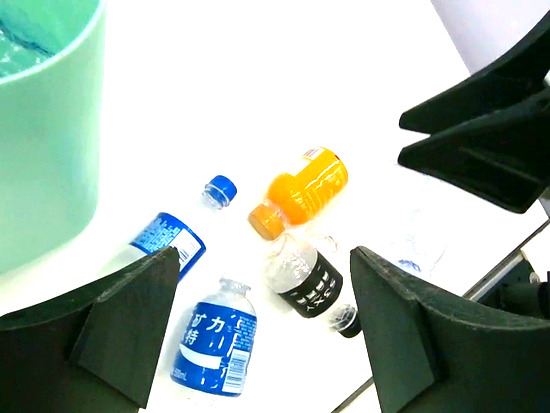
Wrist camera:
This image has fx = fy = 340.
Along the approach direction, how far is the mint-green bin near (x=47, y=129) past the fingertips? 2.3 centimeters
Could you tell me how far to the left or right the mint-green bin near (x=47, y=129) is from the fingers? 8.2 centimeters to the left
